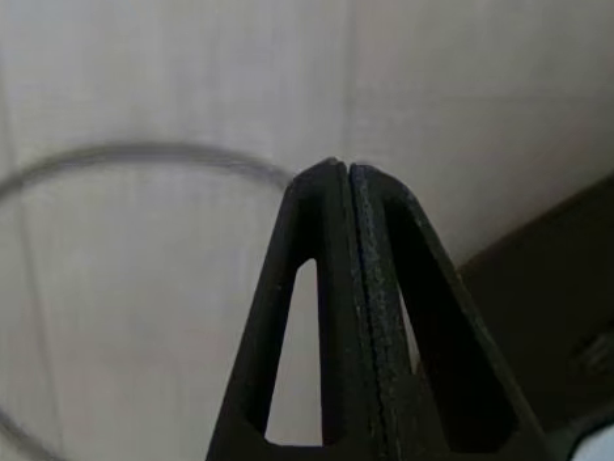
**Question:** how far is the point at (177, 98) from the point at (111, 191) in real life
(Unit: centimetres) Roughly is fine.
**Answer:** about 7 cm

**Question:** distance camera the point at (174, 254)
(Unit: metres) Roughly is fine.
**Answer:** about 0.55 m

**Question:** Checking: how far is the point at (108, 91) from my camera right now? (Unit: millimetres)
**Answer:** about 491 mm

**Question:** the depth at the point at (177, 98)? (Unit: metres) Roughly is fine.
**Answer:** about 0.50 m

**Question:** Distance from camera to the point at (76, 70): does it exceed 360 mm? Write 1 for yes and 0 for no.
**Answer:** 1

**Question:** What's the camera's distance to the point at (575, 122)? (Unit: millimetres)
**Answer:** about 517 mm

